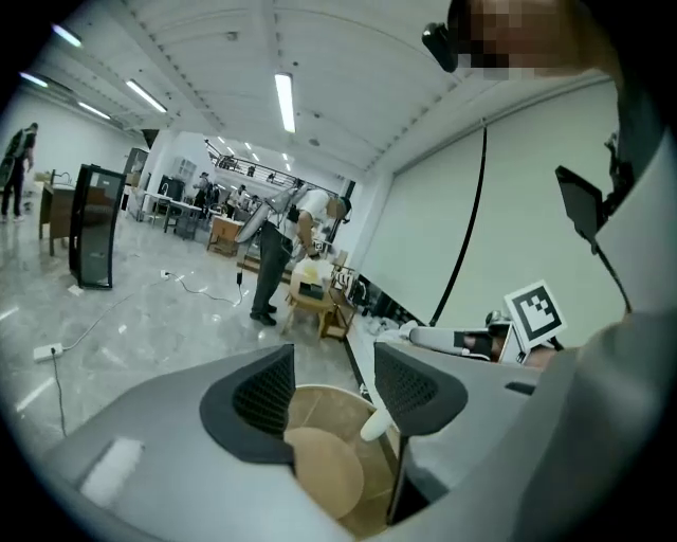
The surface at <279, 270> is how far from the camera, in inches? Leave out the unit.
57.9
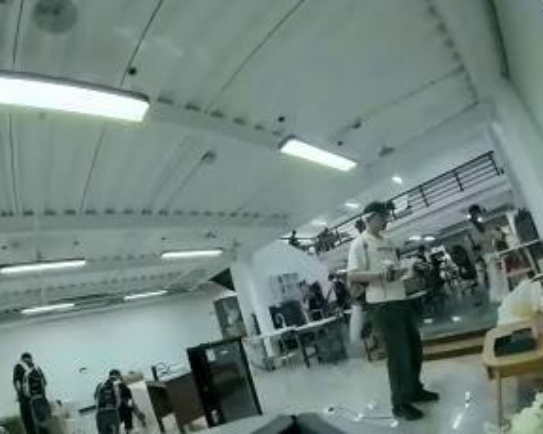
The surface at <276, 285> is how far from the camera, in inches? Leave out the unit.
198.5
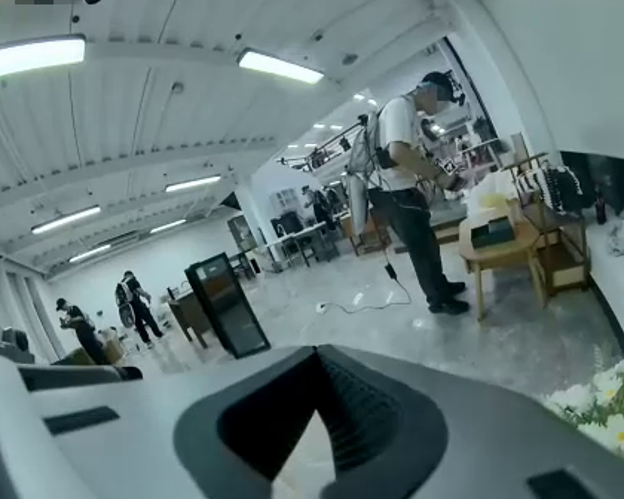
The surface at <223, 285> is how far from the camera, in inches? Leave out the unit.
80.6
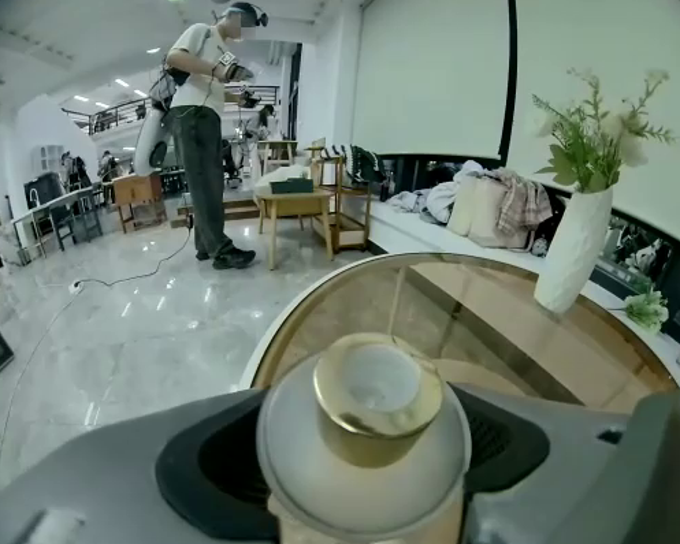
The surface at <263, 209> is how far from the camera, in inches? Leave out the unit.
46.6
